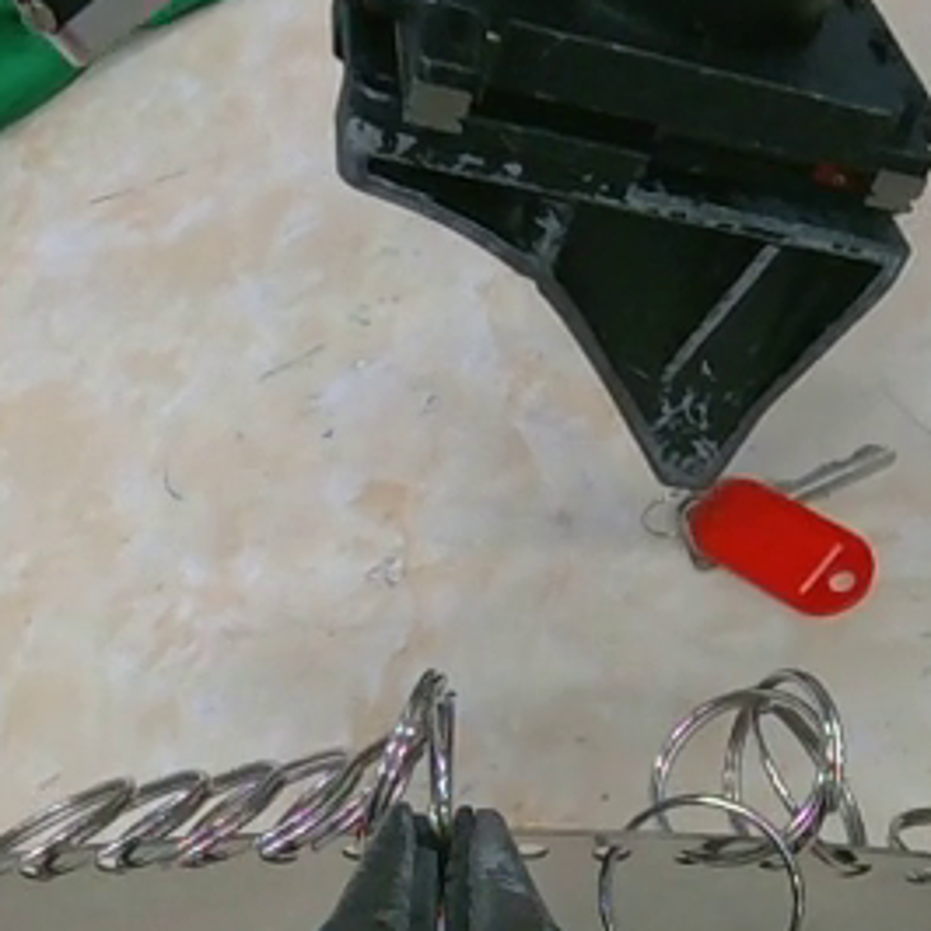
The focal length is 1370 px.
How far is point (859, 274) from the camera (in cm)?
24.8
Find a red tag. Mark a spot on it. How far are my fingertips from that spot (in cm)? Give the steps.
Where the fingertips would meet: at (449, 846), depth ≈ 14.9 cm
Red tag: at (778, 544), depth ≈ 31.6 cm
Forward = object depth - fingertip depth = 31.6 - 14.9 = 16.7 cm
Right of the fingertips ≈ 7.7 cm
Down from the fingertips ≈ -4.8 cm
Distance = √(forward² + right² + down²) = √(16.7² + 7.7² + (-4.8)²) = 19.0 cm
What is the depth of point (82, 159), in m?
0.568
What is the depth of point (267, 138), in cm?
51.1
